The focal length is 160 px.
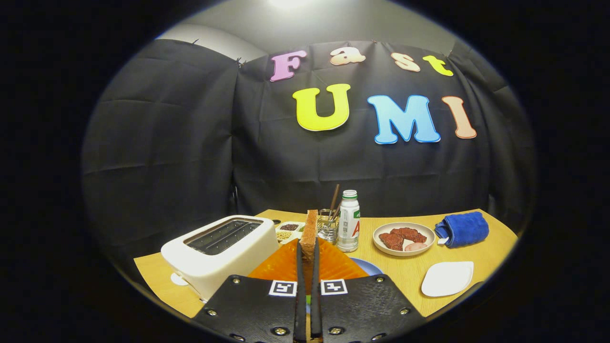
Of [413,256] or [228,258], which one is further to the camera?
[413,256]

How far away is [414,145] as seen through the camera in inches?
24.31

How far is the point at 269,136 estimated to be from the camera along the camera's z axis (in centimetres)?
86.5

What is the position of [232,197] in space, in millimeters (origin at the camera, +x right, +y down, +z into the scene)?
(-548, 167, 1015)

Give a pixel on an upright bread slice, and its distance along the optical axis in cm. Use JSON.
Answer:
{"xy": [310, 232], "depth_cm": 14.3}

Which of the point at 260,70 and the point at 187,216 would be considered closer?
the point at 187,216

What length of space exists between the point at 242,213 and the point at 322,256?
1079mm

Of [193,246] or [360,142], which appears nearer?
[193,246]

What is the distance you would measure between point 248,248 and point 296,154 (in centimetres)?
67.1

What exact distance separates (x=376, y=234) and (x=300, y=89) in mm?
945

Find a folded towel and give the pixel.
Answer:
(463,229)

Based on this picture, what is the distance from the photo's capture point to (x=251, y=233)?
9.59 inches

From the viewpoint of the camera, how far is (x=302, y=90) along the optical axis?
2.628 ft

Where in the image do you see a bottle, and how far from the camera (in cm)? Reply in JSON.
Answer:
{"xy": [349, 221], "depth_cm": 39.3}

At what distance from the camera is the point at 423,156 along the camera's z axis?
0.60 meters

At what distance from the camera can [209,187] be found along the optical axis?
0.84 m

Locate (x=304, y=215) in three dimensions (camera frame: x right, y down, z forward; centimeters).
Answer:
(-2.3, 21.6, 75.5)

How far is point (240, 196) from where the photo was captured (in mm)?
1012

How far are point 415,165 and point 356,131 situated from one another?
1.148 feet

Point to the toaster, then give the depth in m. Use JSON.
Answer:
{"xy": [221, 252], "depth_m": 0.180}

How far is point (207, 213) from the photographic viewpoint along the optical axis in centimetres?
81.3

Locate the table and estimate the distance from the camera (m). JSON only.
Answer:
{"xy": [410, 274], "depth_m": 0.240}
